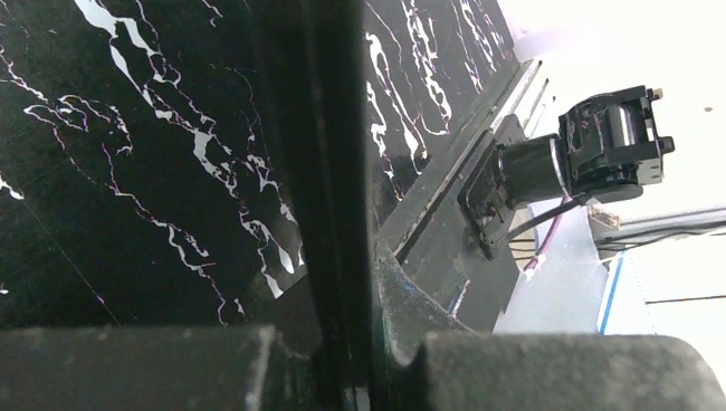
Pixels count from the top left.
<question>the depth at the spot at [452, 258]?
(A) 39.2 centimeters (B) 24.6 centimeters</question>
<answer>(A)</answer>
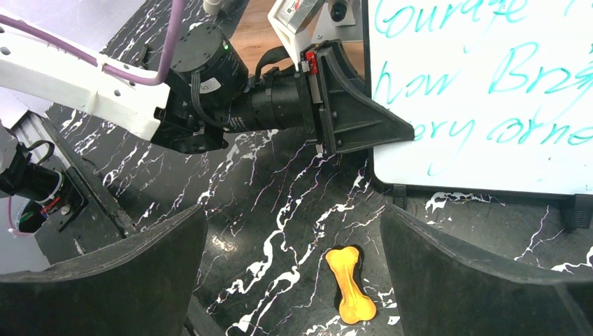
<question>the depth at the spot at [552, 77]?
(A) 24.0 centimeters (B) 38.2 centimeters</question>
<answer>(A)</answer>
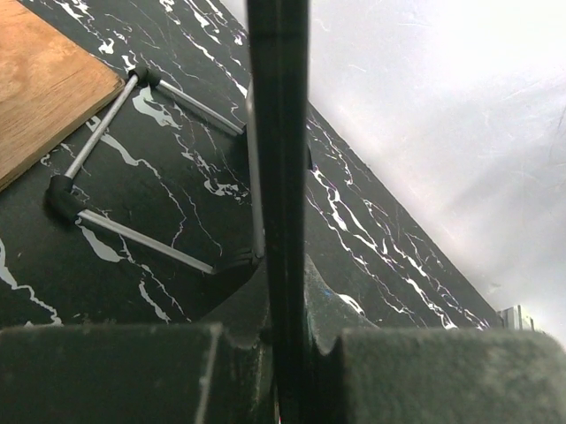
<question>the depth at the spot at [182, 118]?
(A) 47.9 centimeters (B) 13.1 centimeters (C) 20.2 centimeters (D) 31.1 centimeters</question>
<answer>(D)</answer>
